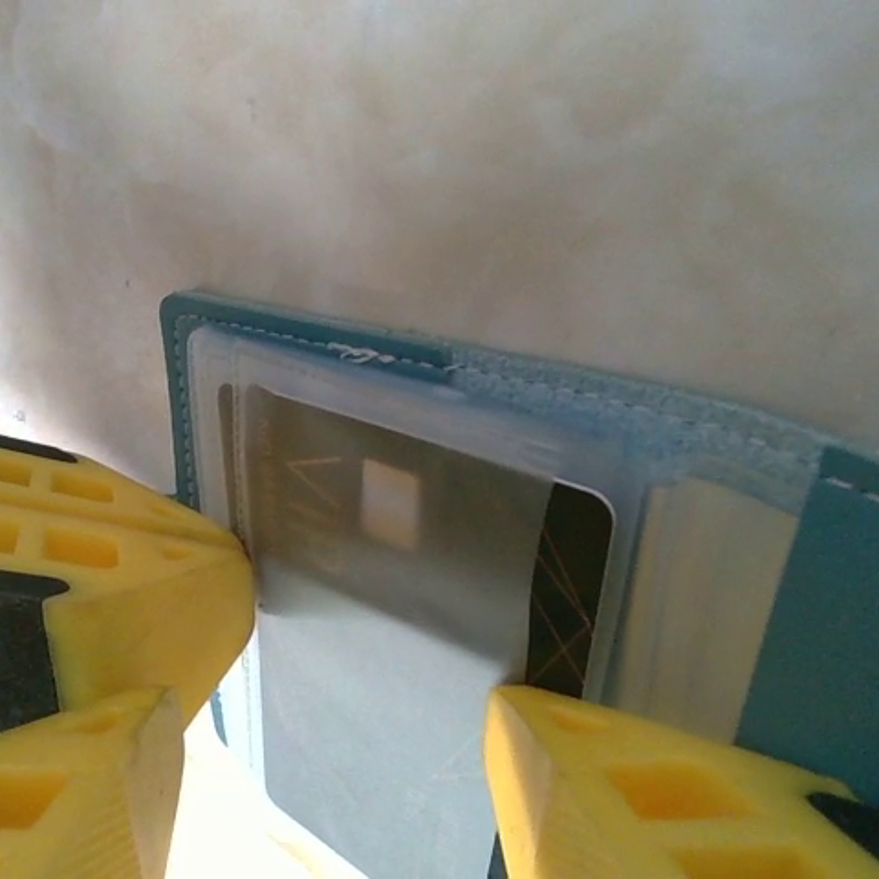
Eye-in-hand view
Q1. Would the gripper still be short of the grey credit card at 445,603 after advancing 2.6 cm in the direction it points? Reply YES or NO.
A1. NO

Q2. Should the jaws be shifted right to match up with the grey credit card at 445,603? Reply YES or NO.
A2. YES

